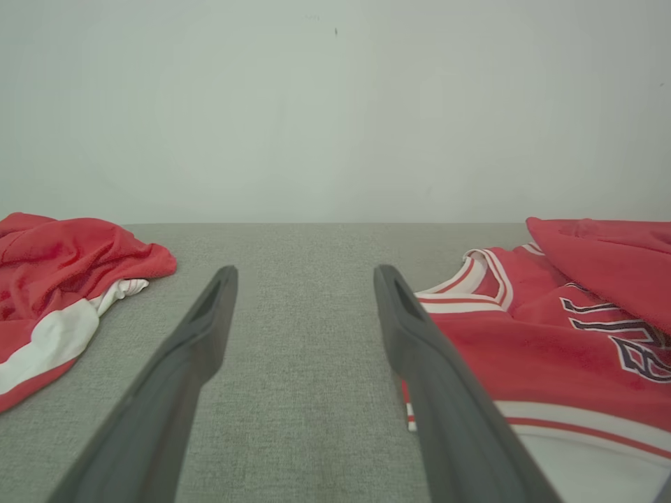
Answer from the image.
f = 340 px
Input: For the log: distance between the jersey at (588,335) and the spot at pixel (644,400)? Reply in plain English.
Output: Roughly 0.046 m in a straight line.
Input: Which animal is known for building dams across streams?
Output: The beaver
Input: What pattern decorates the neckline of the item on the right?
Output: Red and white stripes
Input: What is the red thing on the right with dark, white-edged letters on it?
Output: It is a sports jersey.
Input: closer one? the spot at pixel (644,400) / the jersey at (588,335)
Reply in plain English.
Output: That would be the spot at pixel (644,400).
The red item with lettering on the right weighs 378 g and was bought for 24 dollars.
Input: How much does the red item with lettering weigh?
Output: 378 g
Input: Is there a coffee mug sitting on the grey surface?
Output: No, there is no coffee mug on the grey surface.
